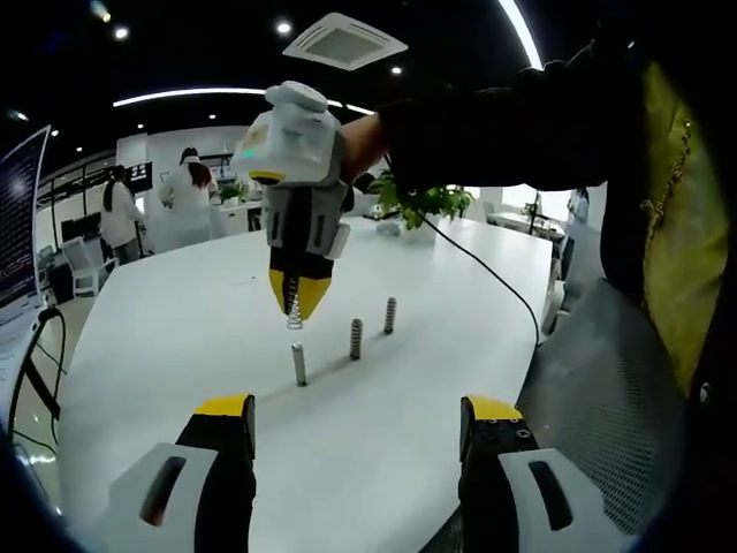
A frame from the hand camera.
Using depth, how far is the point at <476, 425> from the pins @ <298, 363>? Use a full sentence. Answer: From the point at <476, 425> to the pins @ <298, 363> it is 216 mm.
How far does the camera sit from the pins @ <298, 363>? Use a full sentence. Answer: The range from the camera to the pins @ <298, 363> is 256 mm.
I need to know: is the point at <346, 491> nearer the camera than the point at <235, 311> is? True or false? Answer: True
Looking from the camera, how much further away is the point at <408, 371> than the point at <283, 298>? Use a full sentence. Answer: The distance from the camera to the point at <408, 371> exceeds that to the point at <283, 298> by 71 mm.
